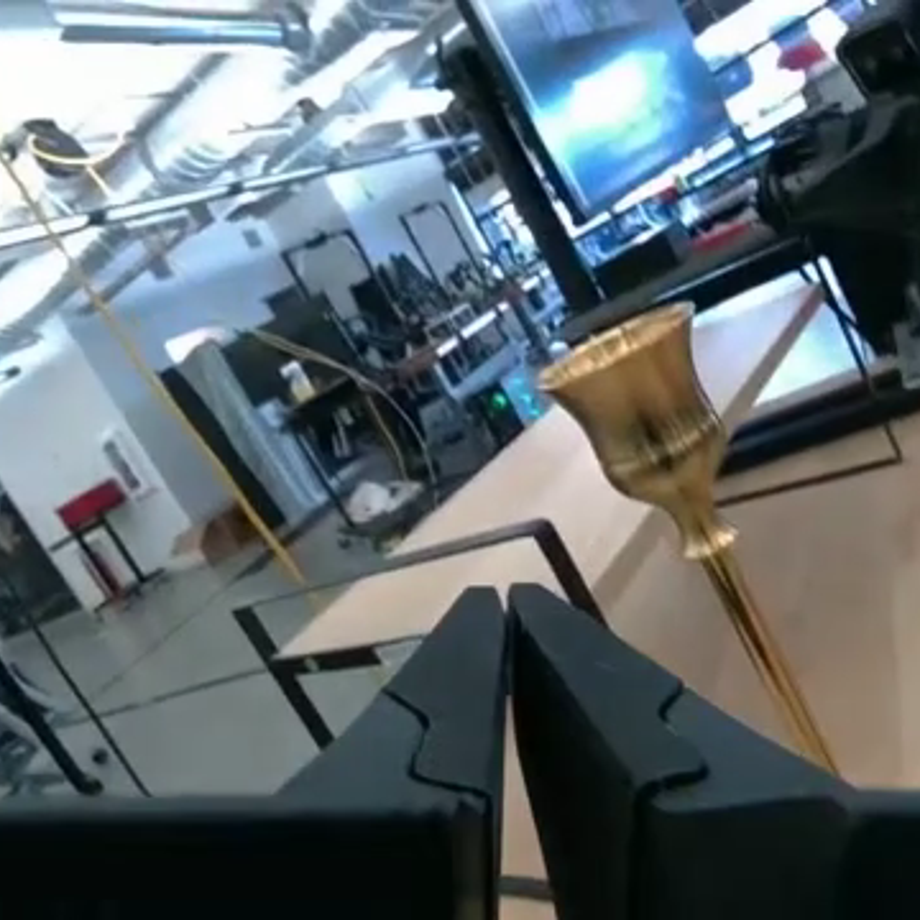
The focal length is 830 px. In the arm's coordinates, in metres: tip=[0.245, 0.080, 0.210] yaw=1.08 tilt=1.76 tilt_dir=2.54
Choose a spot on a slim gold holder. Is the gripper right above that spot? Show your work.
Slim gold holder: pixel (624, 384)
Where the gripper would land: below the picture
Offset right in the picture ≈ 0.038 m
Offset up in the picture ≈ 0.044 m
Picture right, in the arm's axes = (cos(yaw), sin(yaw)) = (cos(1.08), sin(1.08)) = (0.471, 0.882)
Picture up, in the arm's axes = (-sin(yaw), cos(yaw)) = (-0.882, 0.471)
Move = offset right · picture right + offset up · picture up = 0.038 · (0.471, 0.882) + 0.044 · (-0.882, 0.471) = (-0.021, 0.054) m
New position = tip + move = (0.245, 0.080) + (-0.021, 0.054) = (0.224, 0.134) m
Distance to move = √((-0.021)² + 0.054²) = 0.058 m
Lined up (within 0.02 m)? 0.058 ≥ 0.02, so no
